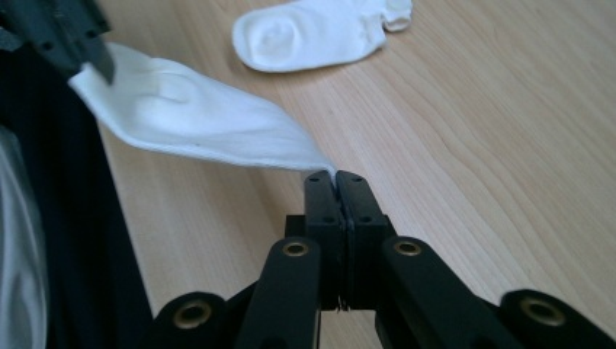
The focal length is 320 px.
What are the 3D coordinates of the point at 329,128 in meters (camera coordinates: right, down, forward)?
(0.016, -0.035, 0.241)

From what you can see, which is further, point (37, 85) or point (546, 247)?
point (37, 85)

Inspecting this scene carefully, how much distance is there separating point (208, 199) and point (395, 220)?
0.415 ft

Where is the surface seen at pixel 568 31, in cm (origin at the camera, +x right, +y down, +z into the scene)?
(26.0, -14.2, 31.3)

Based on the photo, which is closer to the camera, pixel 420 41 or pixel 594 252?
pixel 594 252

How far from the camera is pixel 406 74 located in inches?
10.64

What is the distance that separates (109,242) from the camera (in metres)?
0.23

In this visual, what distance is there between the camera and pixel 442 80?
10.68 inches

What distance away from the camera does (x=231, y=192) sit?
0.21 meters

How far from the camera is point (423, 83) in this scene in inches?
10.57

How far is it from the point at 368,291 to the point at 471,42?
300 mm

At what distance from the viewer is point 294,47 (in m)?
0.27

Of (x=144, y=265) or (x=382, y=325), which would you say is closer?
(x=382, y=325)

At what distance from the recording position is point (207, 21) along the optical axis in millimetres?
276

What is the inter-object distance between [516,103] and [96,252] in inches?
13.84

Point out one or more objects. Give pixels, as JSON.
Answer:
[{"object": "held sock", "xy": [196, 115]}]

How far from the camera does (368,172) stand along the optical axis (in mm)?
228

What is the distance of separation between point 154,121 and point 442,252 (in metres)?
0.19
